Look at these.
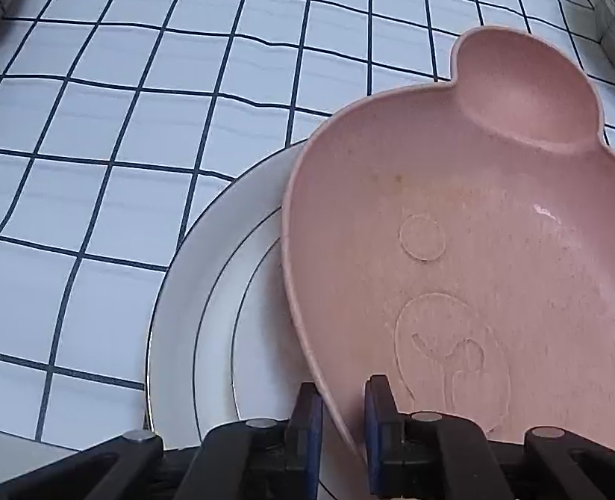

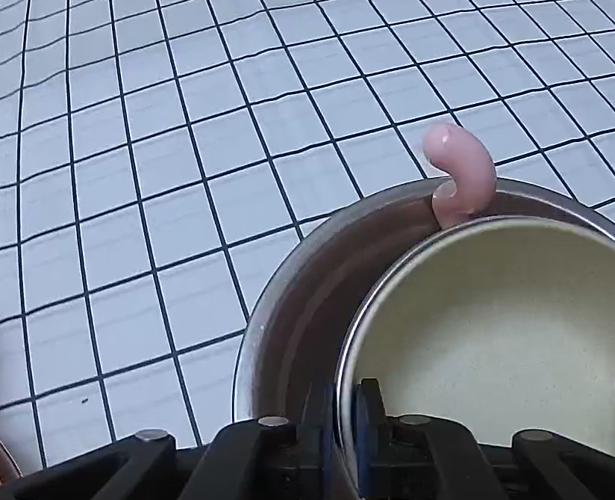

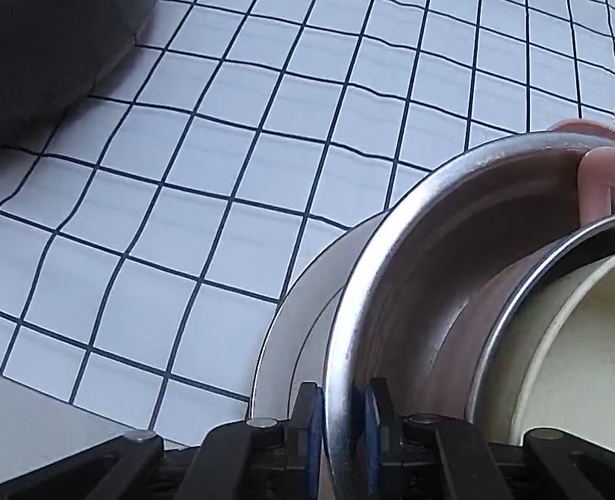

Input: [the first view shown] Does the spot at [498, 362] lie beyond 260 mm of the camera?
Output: Nope
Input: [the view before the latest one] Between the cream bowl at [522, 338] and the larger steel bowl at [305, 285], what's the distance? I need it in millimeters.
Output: 83 mm
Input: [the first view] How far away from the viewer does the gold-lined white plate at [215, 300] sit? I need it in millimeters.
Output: 181 mm
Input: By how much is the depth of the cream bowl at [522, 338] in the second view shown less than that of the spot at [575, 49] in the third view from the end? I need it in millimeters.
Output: 175 mm
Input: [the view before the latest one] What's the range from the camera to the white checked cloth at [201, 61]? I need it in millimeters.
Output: 357 mm
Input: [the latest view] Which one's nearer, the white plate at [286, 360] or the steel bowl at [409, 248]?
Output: The steel bowl
